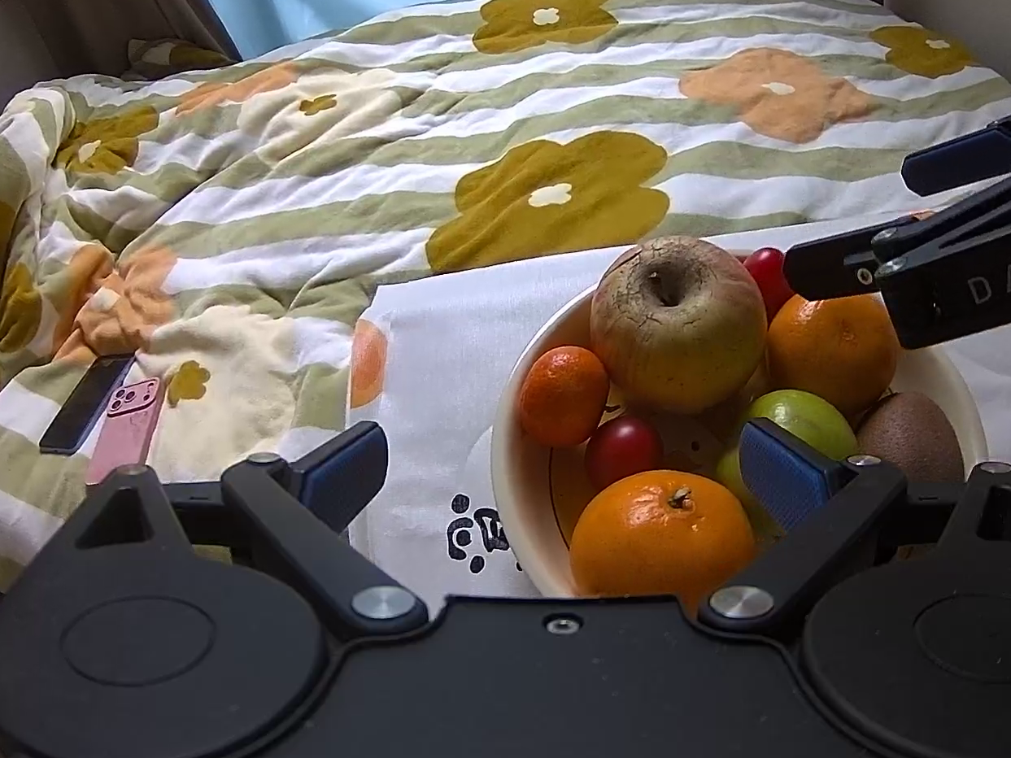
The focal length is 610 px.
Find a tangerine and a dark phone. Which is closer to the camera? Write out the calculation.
Tangerine: at (564, 394), depth ≈ 22.2 cm
Dark phone: at (97, 402), depth ≈ 52.2 cm
Compare the depths: 22.2 < 52.2
Closer to the camera: tangerine
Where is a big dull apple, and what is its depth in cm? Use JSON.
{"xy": [678, 324], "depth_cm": 21.8}
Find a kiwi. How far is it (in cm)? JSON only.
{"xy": [910, 434], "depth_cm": 19.8}
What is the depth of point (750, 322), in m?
0.224
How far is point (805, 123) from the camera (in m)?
0.761
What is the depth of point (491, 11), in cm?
107.1
